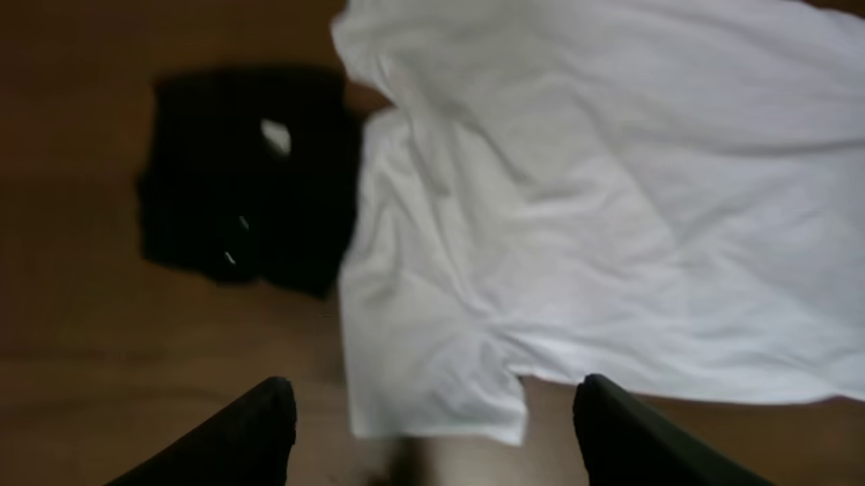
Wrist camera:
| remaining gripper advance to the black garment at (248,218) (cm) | 30 |
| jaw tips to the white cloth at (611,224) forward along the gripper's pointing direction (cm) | 34 |
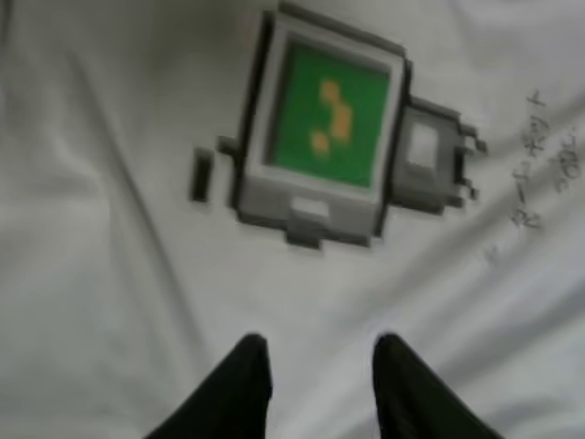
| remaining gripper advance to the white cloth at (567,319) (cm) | 14 |
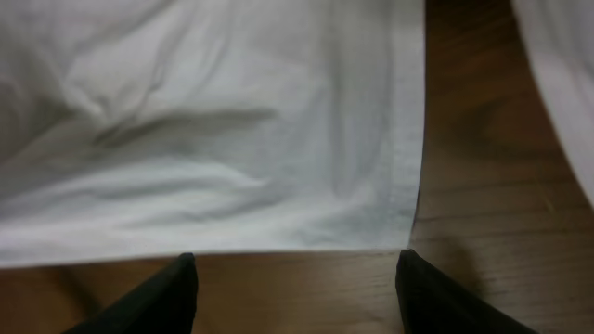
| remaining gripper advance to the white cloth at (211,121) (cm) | 19 |
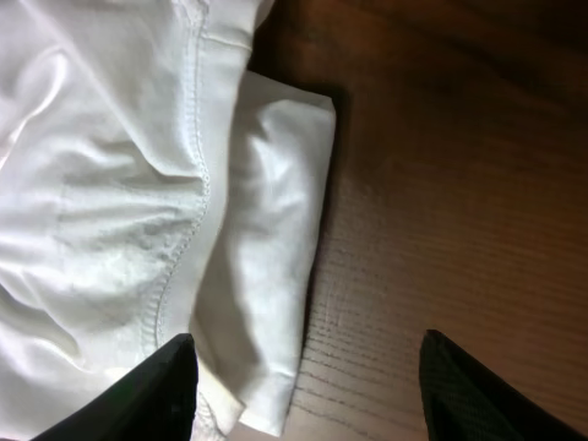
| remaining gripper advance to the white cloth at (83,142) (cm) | 10 |
